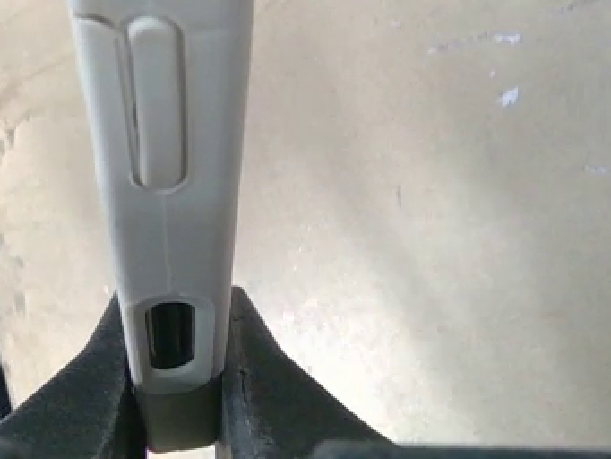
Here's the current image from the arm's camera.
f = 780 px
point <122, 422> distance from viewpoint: 86 mm.
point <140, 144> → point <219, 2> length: 16 mm.
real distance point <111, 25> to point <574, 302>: 205 mm.
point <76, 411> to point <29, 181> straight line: 292 mm.
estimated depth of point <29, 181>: 352 mm.
